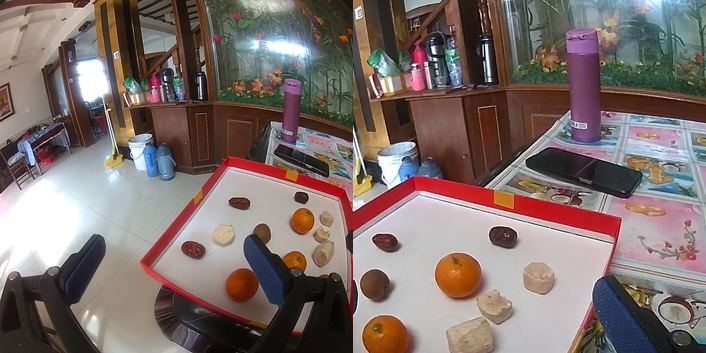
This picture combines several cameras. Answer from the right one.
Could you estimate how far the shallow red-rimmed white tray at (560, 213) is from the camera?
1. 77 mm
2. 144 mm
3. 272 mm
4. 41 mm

3. 272 mm

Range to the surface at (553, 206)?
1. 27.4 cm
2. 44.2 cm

1. 27.4 cm

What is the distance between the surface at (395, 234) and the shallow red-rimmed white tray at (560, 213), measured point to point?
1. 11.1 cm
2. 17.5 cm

2. 17.5 cm

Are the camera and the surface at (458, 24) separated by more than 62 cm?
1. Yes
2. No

1. Yes

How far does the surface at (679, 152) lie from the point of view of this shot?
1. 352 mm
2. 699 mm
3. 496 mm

3. 496 mm

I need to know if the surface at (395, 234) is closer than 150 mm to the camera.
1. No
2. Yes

1. No

